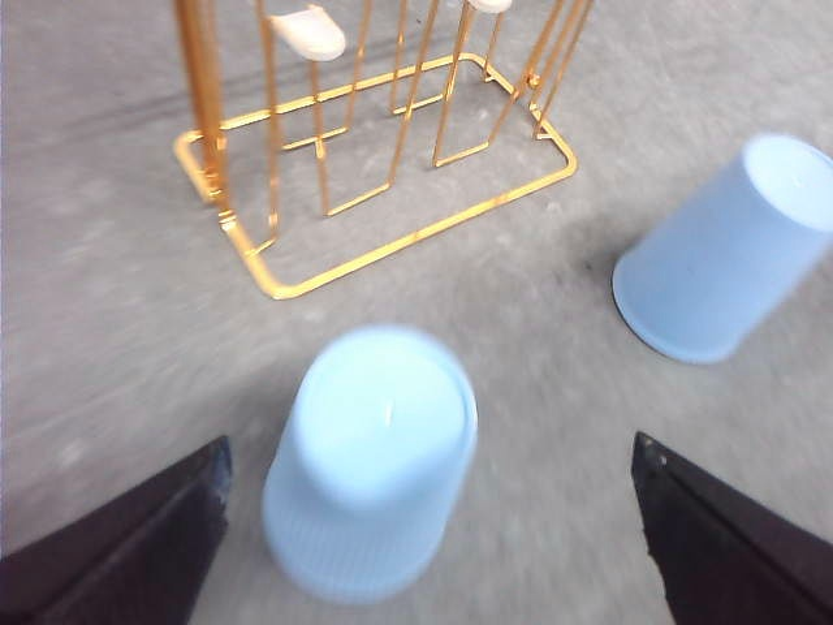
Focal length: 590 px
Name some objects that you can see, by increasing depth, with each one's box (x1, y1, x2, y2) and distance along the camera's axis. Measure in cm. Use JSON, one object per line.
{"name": "blue plastic cup", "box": [263, 326, 476, 603], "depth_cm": 17.4}
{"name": "blue plastic cup", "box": [613, 134, 833, 363], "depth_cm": 30.8}
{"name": "gold wire rack", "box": [174, 0, 592, 299], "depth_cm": 39.0}

